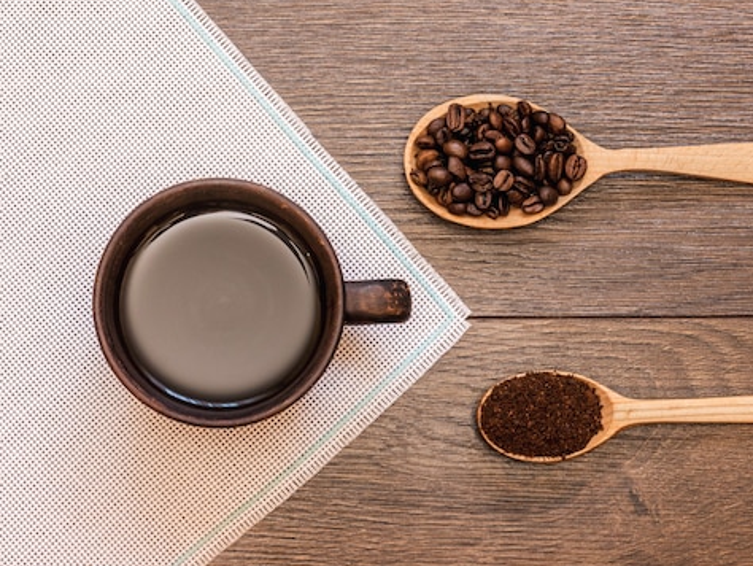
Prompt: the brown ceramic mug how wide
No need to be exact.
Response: 10 centimeters

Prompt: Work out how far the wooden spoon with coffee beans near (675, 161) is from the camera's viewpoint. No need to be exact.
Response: 64 centimeters

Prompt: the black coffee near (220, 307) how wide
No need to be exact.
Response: 8 centimeters

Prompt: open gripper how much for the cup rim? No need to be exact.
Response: 9 centimeters

